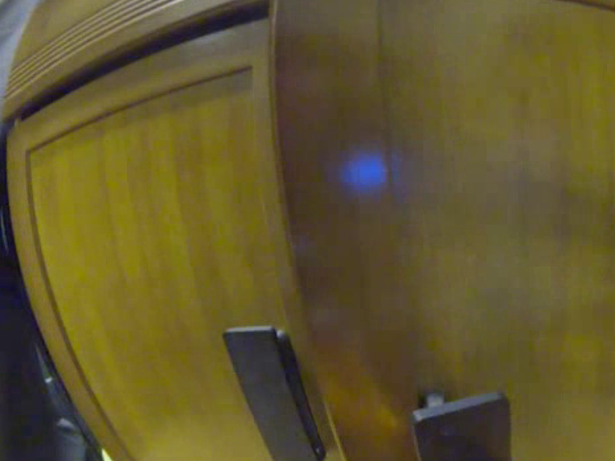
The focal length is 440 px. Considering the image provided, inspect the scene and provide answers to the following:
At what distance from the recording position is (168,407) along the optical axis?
0.221 m

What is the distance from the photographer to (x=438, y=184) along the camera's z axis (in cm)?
13.0

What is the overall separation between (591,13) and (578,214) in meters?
0.088

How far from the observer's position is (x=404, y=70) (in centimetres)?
12.7

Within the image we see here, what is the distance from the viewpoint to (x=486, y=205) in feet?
0.423

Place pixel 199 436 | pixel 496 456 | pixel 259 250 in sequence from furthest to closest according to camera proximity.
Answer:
pixel 199 436 > pixel 259 250 > pixel 496 456

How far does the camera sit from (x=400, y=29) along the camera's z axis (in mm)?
125

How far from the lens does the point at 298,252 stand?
12.7cm

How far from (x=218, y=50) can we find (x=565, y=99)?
134mm

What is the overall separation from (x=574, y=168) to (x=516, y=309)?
0.202ft

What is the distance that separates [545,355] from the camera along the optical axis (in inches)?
5.28

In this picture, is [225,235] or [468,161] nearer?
[468,161]

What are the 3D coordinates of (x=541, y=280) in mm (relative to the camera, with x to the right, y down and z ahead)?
(81, 18, 129)

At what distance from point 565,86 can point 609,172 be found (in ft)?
0.127

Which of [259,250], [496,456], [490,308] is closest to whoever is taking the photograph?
[496,456]

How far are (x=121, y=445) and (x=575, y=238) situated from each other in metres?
0.322

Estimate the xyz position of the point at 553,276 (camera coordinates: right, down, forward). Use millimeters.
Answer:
(85, 17, 128)

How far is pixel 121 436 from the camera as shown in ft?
0.827

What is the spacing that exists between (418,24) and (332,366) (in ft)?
0.431

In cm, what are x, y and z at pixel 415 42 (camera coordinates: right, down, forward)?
(2.9, -7.1, 12.5)

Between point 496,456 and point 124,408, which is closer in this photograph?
point 496,456

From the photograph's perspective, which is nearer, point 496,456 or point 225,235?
point 496,456

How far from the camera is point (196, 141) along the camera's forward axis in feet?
0.571
